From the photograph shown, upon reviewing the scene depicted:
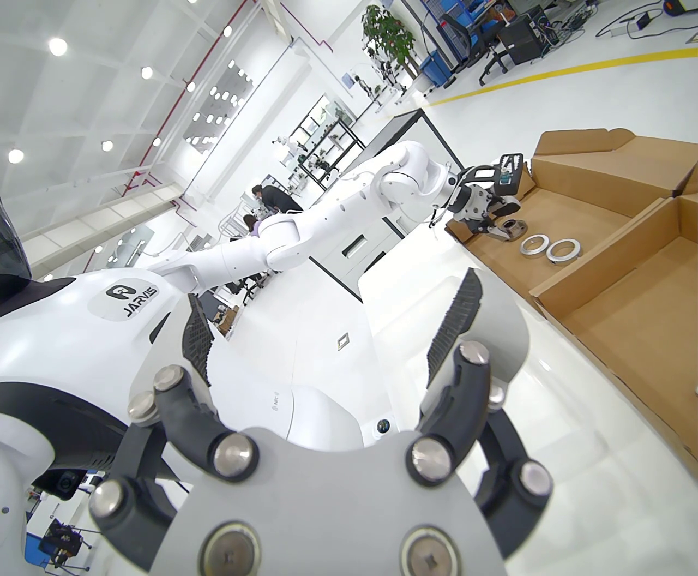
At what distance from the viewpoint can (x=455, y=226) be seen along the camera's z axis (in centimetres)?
61.0

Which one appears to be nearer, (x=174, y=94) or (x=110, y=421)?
(x=110, y=421)

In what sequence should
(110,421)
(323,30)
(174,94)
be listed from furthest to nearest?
1. (174,94)
2. (323,30)
3. (110,421)

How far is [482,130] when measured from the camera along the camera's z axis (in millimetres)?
2535

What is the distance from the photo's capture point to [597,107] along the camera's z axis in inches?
57.91

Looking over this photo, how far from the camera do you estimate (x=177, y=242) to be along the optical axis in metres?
5.897

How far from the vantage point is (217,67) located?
478.7 centimetres

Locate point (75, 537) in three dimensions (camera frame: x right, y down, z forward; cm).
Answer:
(-277.9, 279.6, 252.1)

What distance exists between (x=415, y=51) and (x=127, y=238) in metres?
6.754

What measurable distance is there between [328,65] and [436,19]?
6.706 ft

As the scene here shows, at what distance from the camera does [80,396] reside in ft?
0.902

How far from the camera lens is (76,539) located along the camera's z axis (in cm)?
250.8

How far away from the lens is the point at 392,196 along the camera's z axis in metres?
0.494

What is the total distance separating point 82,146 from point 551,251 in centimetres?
605.2

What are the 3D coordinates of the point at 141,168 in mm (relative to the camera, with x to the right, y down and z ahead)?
(-4022, -2383, 5435)

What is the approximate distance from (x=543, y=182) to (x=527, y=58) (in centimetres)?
359.2

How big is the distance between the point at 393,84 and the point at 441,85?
82.3 cm

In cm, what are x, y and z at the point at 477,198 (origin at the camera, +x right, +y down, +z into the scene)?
(28.1, -16.0, 49.3)

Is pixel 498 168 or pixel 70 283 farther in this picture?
pixel 498 168

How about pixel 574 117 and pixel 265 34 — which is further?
pixel 265 34

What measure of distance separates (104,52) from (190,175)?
2.729m

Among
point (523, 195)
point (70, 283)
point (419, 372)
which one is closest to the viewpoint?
point (70, 283)

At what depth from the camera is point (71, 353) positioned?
285 millimetres
